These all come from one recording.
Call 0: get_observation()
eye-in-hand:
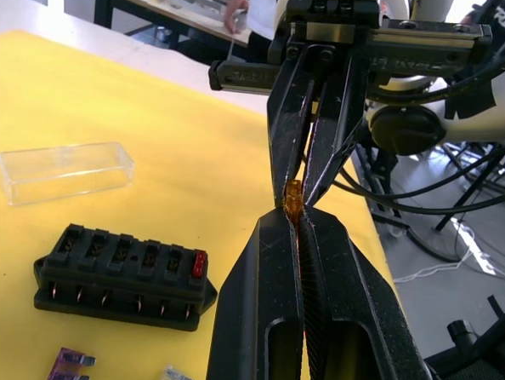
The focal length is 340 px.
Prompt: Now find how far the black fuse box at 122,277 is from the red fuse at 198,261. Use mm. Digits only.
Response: 45

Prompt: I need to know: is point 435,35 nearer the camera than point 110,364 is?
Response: yes

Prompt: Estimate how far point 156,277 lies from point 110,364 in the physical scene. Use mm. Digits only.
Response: 51

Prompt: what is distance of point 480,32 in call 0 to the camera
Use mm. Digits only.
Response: 129

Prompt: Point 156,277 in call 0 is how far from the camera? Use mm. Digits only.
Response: 198

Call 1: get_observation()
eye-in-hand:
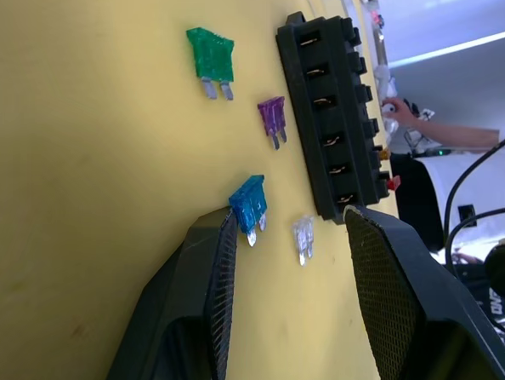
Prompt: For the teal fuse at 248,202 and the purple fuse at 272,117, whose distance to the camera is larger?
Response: purple fuse

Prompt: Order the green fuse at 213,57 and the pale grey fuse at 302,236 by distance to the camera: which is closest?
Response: green fuse

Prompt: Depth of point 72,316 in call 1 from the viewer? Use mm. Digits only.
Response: 62

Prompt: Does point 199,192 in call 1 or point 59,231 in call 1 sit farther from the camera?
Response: point 199,192 in call 1

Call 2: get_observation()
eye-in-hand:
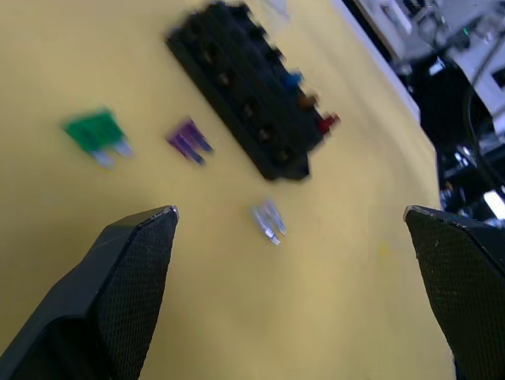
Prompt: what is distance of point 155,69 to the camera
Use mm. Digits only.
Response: 167

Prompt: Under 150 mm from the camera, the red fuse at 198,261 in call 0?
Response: no

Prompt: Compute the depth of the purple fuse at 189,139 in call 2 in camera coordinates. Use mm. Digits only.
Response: 153

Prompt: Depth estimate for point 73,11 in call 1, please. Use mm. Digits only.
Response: 71

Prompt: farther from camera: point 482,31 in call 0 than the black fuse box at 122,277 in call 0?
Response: no

